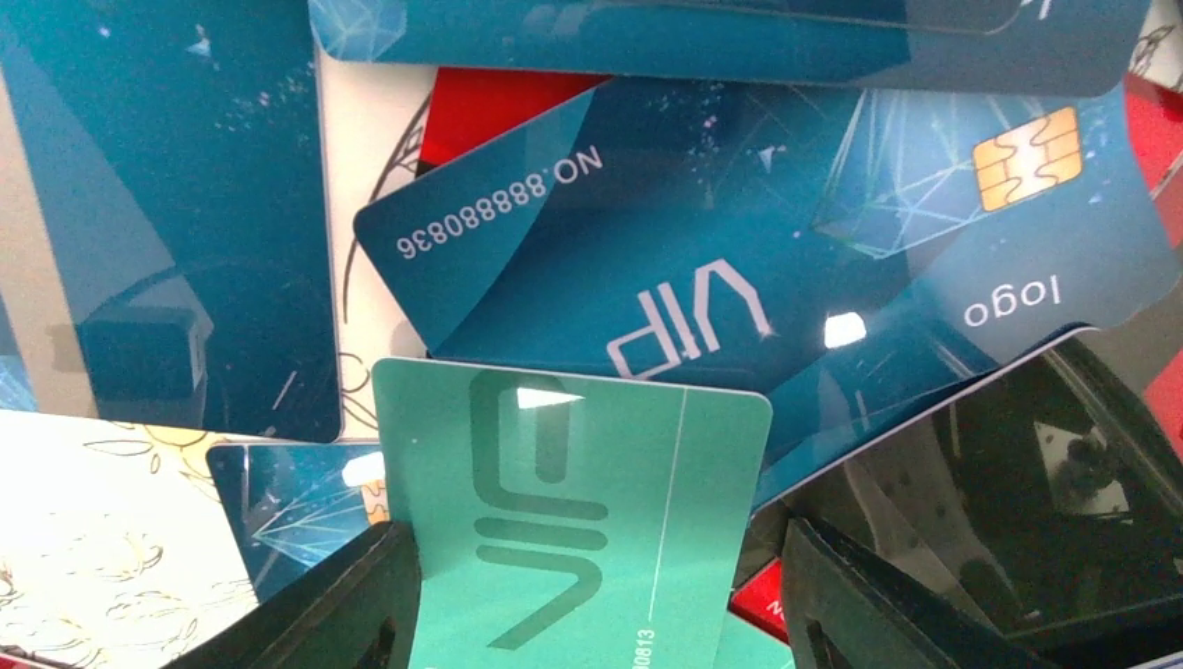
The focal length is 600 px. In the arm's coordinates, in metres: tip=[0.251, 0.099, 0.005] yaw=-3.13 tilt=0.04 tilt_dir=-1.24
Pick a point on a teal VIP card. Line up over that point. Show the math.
Teal VIP card: pixel (576, 477)
Where the gripper would land: (606, 552)
Error right in the picture ≈ -0.004 m
Error up in the picture ≈ 0.016 m
Picture right, in the arm's axes = (cos(yaw), sin(yaw)) = (cos(-3.13), sin(-3.13)) = (-1.000, -0.012)
Picture up, in the arm's axes = (-sin(yaw), cos(yaw)) = (0.012, -1.000)
Move = error right * picture right + error up * picture up = -0.004 * (-1.000, -0.012) + 0.016 * (0.012, -1.000) = (0.004, -0.016) m
Goal = tip + move = (0.251, 0.099) + (0.004, -0.016) = (0.255, 0.083) m
Distance to move = sqrt(0.004^2 + (-0.016)^2) = 0.016 m
Lined up before the move (within 0.02 m)? 0.016 < 0.02, so yes
